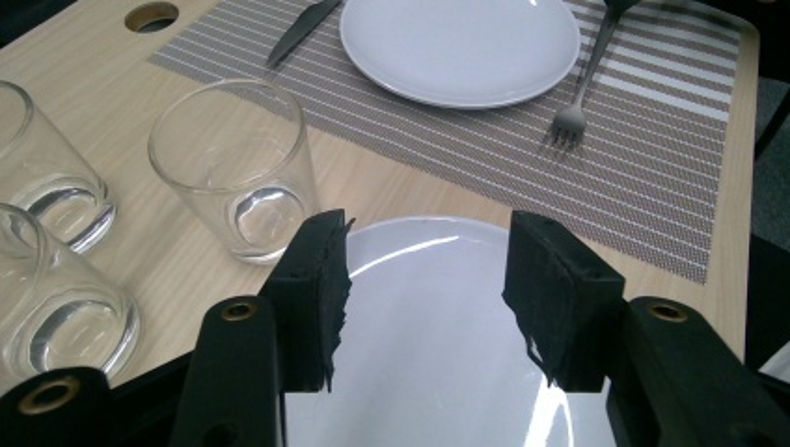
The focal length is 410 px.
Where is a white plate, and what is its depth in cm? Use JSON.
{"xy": [459, 53], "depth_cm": 34.4}
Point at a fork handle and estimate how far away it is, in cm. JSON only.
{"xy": [604, 34], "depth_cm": 34.9}
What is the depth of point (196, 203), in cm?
18.8
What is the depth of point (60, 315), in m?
0.171
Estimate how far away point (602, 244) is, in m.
0.256
